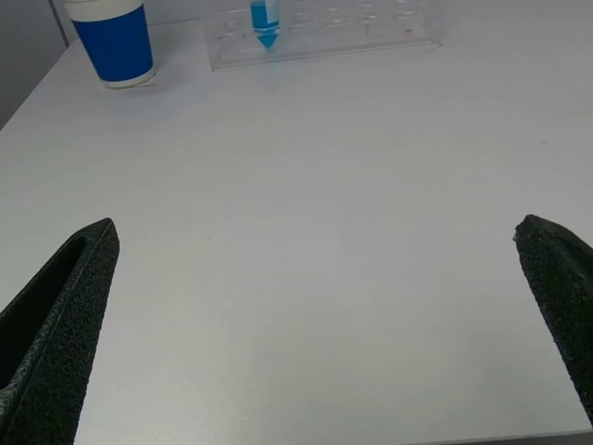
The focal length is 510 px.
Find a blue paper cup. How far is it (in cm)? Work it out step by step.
Pixel: (105, 12)
Edges: (80, 39), (146, 23)
Apparent size = √((146 − 80)² + (39 − 23)²) = 68 px
Physical size ≈ 6.4 cm
Distance from the camera = focal length × physical size ÷ apparent size = 510 × 6.4 ÷ 68 = 48.0 cm
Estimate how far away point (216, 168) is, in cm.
38.5
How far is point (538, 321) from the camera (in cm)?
24.8
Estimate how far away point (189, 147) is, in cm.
41.2
